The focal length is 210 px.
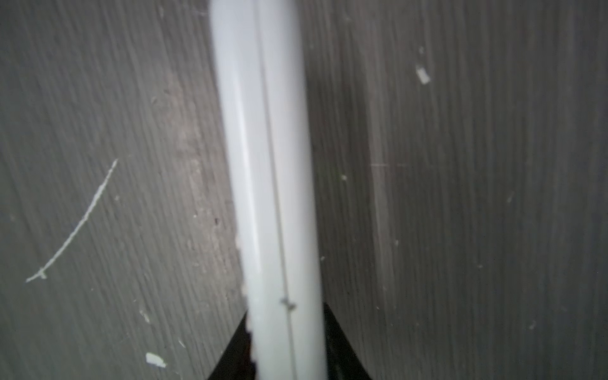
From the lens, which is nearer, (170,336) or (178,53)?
(178,53)

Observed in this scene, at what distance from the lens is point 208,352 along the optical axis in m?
0.109

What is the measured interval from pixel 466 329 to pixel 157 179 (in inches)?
6.26

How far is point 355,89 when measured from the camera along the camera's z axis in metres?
0.085

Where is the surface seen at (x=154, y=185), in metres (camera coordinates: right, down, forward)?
(-0.061, -0.003, 0.095)

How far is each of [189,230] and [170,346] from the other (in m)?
0.061

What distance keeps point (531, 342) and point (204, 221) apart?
165 millimetres

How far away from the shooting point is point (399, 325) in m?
0.103

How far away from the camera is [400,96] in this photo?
8.5 centimetres

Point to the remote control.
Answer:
[263,164]

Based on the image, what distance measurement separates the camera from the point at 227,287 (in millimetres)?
102

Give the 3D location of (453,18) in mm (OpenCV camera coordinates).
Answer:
(61, -61, 79)

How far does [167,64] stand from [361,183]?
9.2 centimetres

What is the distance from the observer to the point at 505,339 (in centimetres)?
10.3

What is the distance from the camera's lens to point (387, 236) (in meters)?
0.095

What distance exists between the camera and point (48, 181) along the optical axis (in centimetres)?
9.6

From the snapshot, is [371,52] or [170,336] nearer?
[371,52]
